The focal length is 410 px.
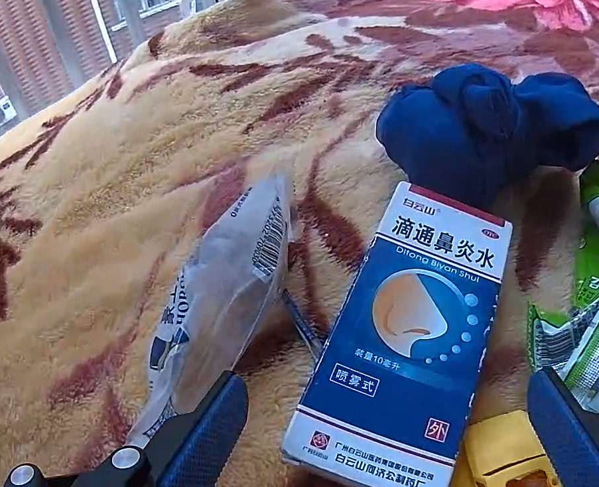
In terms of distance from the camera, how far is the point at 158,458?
0.077 m

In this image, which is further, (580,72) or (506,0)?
(506,0)

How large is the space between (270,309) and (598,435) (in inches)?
5.14

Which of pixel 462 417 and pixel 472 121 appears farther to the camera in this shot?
pixel 472 121

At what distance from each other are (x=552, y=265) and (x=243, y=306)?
5.58 inches

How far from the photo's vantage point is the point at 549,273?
0.540 feet

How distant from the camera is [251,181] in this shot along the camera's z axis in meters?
0.222

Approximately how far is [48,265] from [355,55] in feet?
0.890

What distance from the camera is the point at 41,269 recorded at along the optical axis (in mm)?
214

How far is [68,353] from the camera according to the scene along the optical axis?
16.9 cm

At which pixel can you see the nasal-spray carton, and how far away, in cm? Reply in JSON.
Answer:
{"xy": [406, 344], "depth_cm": 12.2}

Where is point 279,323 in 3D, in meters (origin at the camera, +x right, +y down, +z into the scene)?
(-0.009, 0.032, 0.165)

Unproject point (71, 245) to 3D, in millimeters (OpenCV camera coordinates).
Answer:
(-140, -1, 221)

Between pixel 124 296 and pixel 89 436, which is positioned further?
pixel 124 296

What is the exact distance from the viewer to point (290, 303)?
170 mm

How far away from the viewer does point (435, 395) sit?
0.112 metres

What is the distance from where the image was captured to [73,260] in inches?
8.38

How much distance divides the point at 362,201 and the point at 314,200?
24mm
